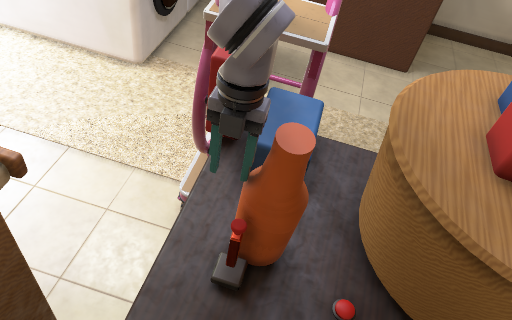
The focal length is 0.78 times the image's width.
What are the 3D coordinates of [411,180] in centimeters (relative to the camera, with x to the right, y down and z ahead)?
(23.0, 3.0, 59.2)

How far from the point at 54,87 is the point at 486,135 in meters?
2.296

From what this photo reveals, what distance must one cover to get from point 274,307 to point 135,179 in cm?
141.3

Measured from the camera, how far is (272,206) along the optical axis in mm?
608

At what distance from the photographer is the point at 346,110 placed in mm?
2613

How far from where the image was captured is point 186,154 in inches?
83.34

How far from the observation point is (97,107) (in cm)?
226.1

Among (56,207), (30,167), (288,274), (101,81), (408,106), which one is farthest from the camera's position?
(101,81)

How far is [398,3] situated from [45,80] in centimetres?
230.9

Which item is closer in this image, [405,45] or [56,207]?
[56,207]

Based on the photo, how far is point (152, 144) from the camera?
6.986 feet

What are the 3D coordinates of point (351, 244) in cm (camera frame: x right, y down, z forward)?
(19.8, 17.5, 83.0)

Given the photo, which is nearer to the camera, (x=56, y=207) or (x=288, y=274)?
(x=288, y=274)

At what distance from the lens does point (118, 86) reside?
2414 millimetres

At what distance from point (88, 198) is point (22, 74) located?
1040 mm

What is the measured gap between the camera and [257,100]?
1.730ft

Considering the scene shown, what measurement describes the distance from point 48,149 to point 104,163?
294mm

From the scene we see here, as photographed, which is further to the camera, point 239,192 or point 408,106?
point 239,192

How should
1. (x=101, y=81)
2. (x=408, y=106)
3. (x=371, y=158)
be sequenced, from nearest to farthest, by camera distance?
(x=408, y=106)
(x=371, y=158)
(x=101, y=81)

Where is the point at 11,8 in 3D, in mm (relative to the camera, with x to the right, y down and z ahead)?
(-1541, -955, 2521)

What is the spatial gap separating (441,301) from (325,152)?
18.43 inches

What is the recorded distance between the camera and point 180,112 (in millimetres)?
2338

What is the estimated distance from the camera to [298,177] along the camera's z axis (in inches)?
22.60
